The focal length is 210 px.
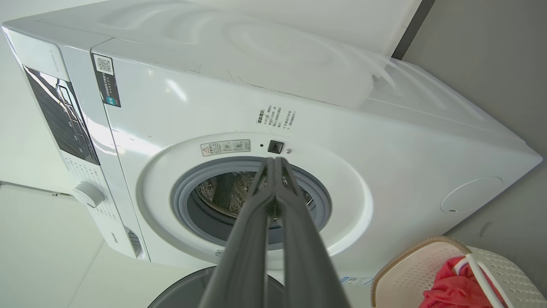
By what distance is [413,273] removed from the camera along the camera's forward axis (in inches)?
18.90

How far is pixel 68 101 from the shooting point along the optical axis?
0.895 ft

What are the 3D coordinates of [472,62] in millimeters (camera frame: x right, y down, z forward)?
(520, -232, 517)

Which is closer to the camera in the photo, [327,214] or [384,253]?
[327,214]

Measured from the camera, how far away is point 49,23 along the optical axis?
250 millimetres

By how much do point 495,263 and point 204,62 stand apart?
0.560 metres

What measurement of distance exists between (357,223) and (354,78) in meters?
0.317

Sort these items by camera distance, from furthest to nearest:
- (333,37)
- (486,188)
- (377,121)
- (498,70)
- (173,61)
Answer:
(333,37) → (498,70) → (486,188) → (377,121) → (173,61)

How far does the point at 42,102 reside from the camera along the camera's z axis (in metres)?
0.277

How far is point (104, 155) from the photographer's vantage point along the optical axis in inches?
13.12

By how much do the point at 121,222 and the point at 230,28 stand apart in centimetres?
49.7

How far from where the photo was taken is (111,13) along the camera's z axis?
0.332 meters

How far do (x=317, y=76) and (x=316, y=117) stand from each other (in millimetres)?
100

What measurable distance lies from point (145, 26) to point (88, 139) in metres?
0.198

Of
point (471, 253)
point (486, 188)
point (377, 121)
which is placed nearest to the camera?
point (377, 121)

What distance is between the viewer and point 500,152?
1.049 ft

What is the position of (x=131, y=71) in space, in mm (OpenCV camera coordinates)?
(-165, -95, 242)

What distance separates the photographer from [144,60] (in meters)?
0.239

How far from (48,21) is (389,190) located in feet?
1.876

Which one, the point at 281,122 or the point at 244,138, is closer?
the point at 281,122

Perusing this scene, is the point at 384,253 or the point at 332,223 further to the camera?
the point at 384,253

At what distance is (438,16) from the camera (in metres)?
0.644

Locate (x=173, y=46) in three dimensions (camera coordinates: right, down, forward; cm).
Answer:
(-13.6, -14.5, 28.6)
